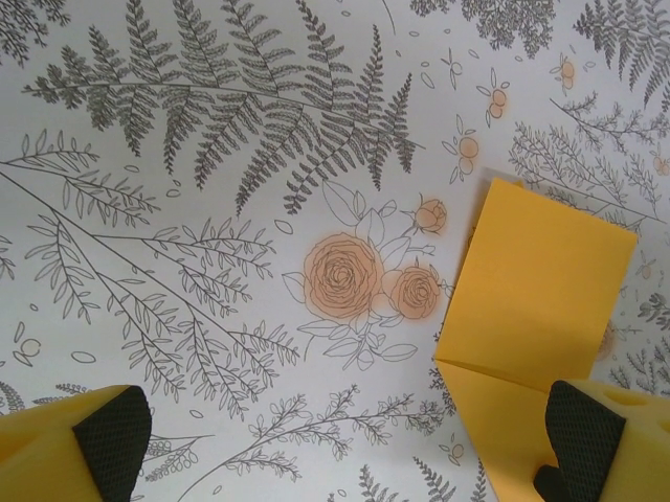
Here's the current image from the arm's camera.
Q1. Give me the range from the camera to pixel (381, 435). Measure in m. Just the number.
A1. 0.198

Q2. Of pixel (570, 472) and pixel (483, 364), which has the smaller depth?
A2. pixel (570, 472)

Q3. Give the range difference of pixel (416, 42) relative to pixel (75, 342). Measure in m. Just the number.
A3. 0.057

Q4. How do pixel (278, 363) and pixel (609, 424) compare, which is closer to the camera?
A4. pixel (609, 424)

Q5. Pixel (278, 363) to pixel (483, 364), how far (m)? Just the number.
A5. 0.112

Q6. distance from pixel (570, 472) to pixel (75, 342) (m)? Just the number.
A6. 0.157

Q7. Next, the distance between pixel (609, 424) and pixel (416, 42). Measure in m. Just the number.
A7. 0.190

